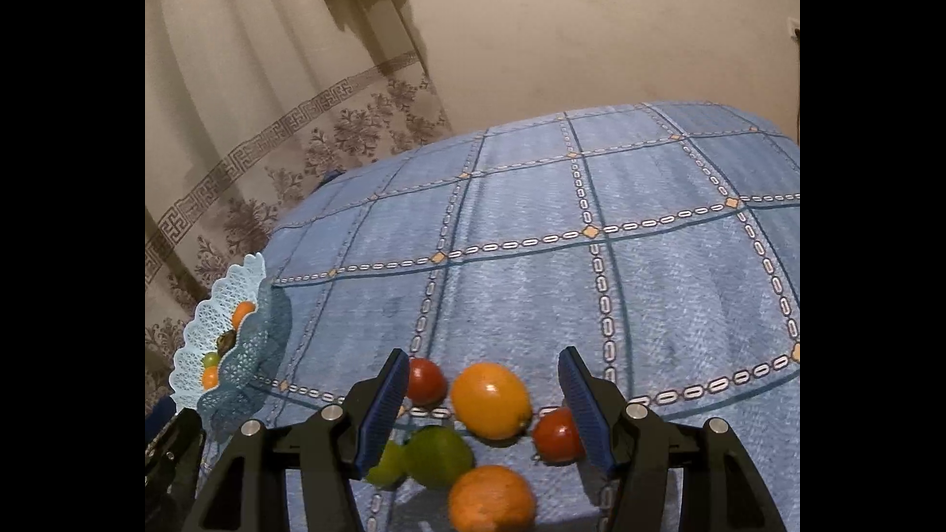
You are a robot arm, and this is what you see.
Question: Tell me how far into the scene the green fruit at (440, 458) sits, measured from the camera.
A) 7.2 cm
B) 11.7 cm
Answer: B)

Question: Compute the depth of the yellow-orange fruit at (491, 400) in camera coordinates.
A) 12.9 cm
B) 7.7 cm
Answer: A)

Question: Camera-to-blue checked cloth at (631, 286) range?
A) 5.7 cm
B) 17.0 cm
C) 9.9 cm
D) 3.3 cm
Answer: B)

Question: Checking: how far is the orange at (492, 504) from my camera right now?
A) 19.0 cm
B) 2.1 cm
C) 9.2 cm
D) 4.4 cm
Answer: C)

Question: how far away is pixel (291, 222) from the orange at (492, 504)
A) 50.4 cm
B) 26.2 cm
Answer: A)

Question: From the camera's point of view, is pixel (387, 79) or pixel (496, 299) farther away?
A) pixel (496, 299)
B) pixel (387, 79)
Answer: B)

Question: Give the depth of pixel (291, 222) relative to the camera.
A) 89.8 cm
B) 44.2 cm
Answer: B)

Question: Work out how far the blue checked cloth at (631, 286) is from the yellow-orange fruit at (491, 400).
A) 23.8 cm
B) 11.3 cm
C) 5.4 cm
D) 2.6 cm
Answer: B)

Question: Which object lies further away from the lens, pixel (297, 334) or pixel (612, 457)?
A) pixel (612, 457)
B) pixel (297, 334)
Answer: B)

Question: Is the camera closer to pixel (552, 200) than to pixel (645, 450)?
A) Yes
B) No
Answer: B)

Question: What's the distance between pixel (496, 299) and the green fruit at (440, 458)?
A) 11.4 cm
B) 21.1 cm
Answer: A)

